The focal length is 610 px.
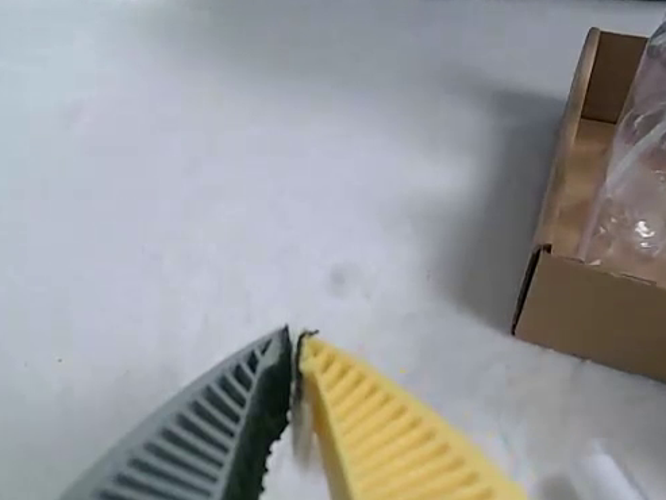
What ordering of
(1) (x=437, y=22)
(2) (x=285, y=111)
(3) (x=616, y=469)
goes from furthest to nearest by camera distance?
(1) (x=437, y=22) → (2) (x=285, y=111) → (3) (x=616, y=469)

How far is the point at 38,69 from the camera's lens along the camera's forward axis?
0.367m

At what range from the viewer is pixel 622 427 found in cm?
20.9

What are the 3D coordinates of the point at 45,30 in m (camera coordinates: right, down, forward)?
(-0.190, -0.145, 0.400)

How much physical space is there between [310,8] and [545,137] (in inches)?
7.68

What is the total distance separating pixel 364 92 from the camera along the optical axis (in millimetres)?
344

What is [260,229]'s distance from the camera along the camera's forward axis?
272 mm

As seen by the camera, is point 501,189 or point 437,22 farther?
point 437,22

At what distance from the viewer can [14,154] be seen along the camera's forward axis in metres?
0.311

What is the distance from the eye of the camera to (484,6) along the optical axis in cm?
41.3

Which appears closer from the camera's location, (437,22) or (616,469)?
(616,469)

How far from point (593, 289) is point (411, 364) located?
0.223 feet

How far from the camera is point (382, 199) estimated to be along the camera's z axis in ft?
0.930

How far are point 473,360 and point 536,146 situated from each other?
0.441 ft

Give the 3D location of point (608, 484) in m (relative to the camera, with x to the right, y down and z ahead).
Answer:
(0.087, 0.074, 0.197)

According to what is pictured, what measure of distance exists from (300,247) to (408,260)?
47mm

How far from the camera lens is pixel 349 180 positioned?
0.293m

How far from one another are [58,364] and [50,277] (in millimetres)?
45

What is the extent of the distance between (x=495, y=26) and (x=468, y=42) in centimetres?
2.9

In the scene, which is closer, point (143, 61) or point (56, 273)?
point (56, 273)

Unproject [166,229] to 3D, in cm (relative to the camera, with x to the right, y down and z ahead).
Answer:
(-7.4, -0.9, 27.3)

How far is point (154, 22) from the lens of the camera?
404 mm

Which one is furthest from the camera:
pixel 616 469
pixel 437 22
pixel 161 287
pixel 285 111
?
pixel 437 22
